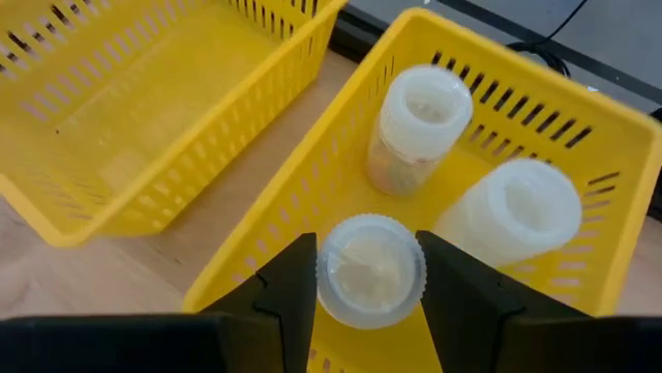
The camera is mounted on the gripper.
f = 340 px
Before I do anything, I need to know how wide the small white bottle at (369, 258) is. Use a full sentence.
Side to side, the width of the small white bottle at (369, 258) is about 2.9 cm.

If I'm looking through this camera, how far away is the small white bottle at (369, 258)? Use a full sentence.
Looking through the camera, the small white bottle at (369, 258) is about 8.5 cm away.

